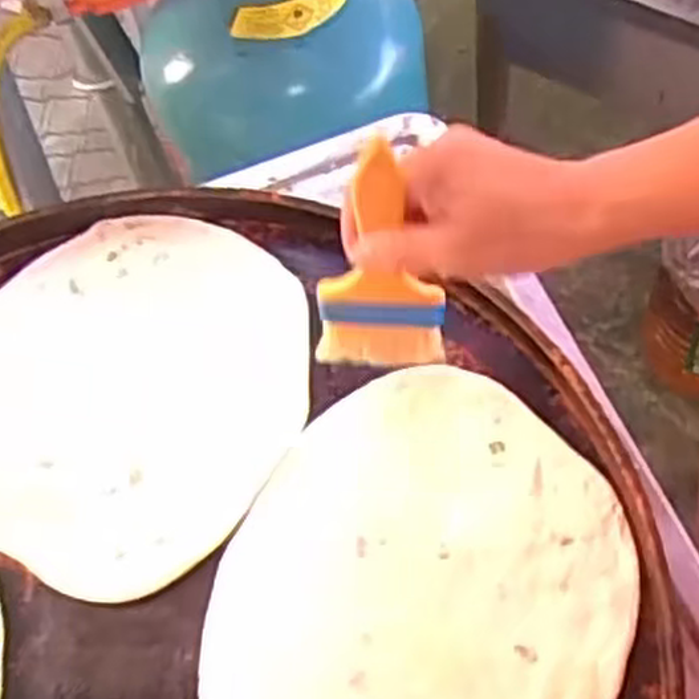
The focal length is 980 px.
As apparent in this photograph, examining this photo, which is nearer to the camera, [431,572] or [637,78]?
[431,572]

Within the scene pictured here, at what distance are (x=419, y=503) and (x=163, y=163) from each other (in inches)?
35.27

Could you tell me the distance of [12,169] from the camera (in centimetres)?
102.1

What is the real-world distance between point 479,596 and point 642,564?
87 millimetres

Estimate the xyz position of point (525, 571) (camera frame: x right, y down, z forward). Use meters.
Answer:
(0.095, 0.119, 0.523)

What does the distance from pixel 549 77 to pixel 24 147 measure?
2.591ft

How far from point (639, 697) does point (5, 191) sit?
810 mm

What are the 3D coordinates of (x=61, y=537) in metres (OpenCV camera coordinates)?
(-0.160, 0.105, 0.570)

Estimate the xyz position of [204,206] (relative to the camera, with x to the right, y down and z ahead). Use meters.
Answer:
(-0.094, -0.094, 0.651)

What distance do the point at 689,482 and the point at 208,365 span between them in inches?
36.16

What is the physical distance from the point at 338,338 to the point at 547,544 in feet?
0.544

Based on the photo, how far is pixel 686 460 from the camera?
132.6 centimetres

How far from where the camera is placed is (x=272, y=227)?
25.64 inches

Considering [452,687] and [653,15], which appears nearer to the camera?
[452,687]

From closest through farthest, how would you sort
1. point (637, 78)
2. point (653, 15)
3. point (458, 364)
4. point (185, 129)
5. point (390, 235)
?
point (390, 235), point (458, 364), point (185, 129), point (653, 15), point (637, 78)

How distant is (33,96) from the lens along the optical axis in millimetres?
1297

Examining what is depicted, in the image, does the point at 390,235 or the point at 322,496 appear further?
the point at 322,496

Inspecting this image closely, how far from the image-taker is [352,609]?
1.740 feet

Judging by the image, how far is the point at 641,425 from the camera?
134.6cm

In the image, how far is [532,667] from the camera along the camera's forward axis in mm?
498

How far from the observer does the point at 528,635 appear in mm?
507

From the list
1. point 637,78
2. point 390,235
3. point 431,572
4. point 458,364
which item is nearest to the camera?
point 390,235

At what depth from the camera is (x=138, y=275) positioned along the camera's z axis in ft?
2.126
